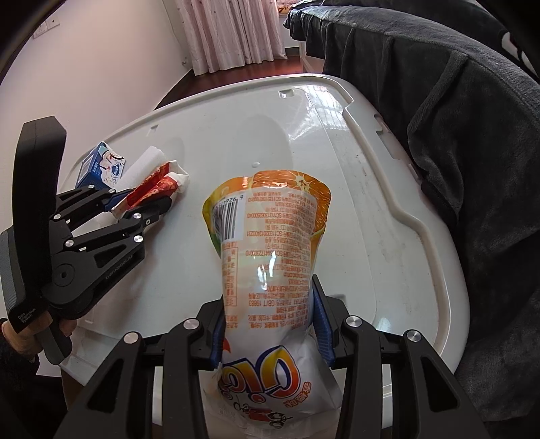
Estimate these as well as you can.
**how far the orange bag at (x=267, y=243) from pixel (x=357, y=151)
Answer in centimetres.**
Best guess: 15.3 cm.

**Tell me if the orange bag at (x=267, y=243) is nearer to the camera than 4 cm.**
No.

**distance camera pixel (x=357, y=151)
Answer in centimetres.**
Approximately 18.0 cm.

